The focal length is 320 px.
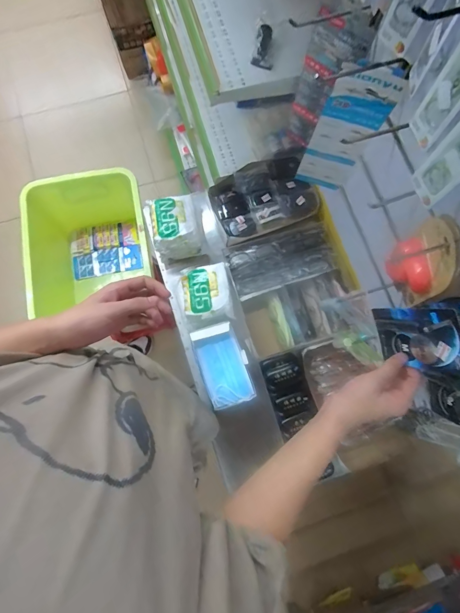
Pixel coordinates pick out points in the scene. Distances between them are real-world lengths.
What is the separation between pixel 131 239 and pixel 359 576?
5.236 ft

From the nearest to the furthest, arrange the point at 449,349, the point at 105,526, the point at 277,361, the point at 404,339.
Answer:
1. the point at 105,526
2. the point at 449,349
3. the point at 404,339
4. the point at 277,361

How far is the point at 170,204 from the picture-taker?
0.763 m

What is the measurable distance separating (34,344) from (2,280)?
1473 millimetres

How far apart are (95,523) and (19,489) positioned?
5.6cm

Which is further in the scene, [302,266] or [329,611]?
[329,611]

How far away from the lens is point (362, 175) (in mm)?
645

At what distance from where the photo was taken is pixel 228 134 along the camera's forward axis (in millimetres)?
1108

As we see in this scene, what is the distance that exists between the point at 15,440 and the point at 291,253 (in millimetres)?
684

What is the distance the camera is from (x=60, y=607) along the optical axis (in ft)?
0.591

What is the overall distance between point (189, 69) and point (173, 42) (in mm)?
89

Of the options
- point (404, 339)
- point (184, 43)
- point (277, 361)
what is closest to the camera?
point (404, 339)

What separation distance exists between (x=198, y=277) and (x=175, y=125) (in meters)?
1.216

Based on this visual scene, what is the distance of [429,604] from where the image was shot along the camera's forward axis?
1099 mm

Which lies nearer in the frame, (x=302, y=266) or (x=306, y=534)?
(x=302, y=266)

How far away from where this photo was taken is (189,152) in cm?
156.0

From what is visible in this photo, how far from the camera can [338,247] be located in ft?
2.646

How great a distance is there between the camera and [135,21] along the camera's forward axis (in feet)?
4.854

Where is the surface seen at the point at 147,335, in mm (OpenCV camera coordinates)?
(-372, 133, 1463)

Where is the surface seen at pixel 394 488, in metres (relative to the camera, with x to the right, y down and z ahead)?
(0.665, 0.736, 1.305)

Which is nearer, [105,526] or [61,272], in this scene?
[105,526]

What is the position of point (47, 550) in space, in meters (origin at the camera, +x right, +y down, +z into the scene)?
(-0.111, 0.149, 0.197)

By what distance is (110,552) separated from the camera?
0.218 meters
